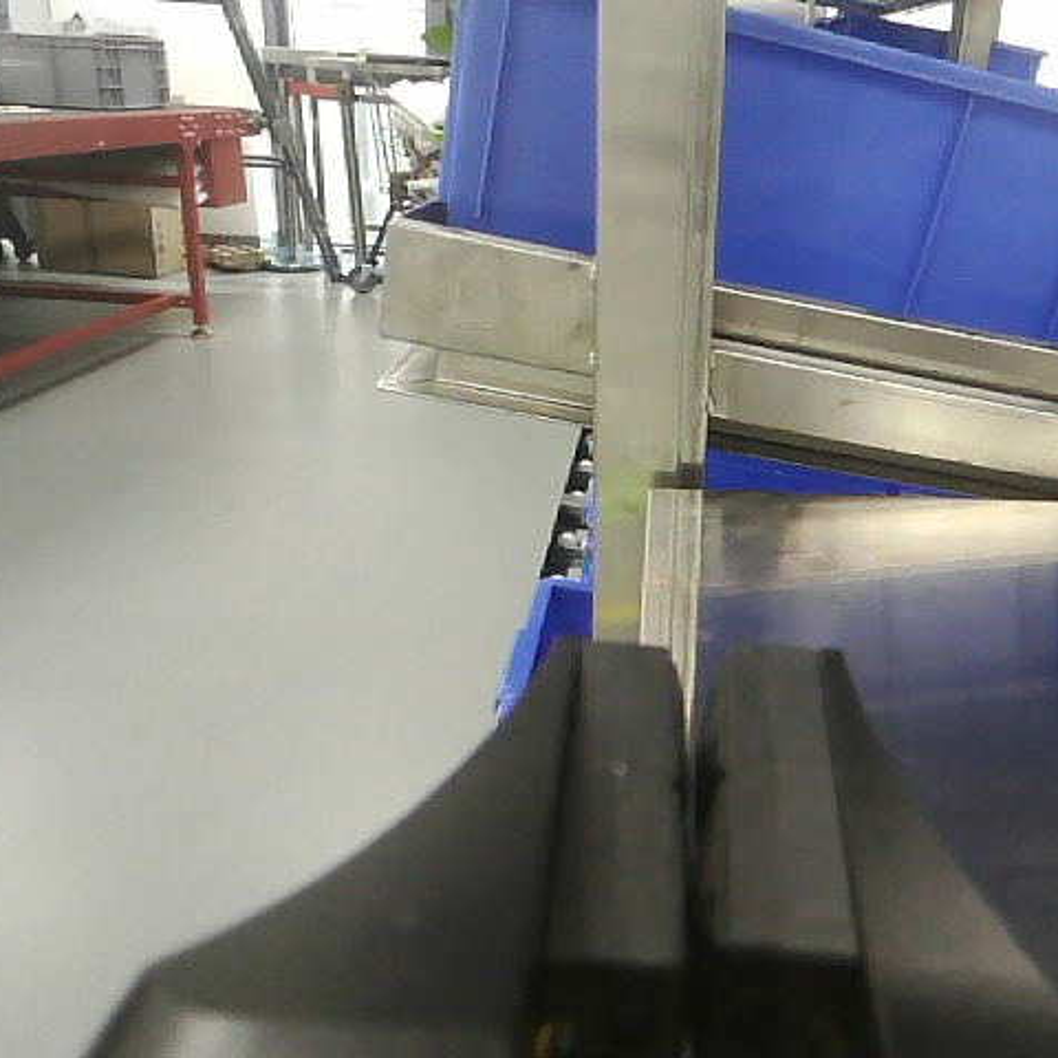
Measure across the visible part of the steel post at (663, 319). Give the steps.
True span: about 5.9 cm
Endpoints: (596, 318), (711, 320)
Span in the image = sqrt((711 - 596)^2 + (320 - 318)^2) = 115 px
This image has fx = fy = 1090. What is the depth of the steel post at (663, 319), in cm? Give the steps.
Depth = focal length * true span / span in the image = 1090 * 5.9 / 115 = 55.9 cm
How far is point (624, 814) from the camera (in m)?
0.087
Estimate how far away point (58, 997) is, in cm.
105.0
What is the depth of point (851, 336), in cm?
61.6
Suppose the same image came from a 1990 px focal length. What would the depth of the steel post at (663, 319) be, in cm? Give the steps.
Depth = focal length * true span / span in the image = 1990 * 5.9 / 115 = 102.1 cm
